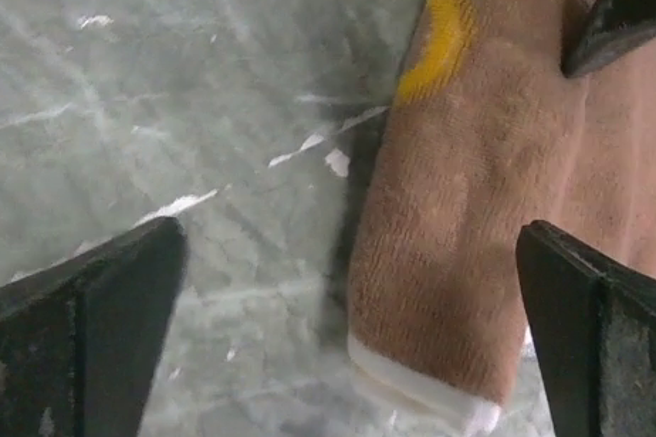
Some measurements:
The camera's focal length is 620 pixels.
the brown towel at pixel x=648, y=153 side-to-side offset from the jaws: 10.9 cm to the right
left or right from the fingertips to the yellow printed motif at pixel x=447, y=4: right
forward gripper travel left to the brown towel at pixel x=648, y=153: 6.6 cm
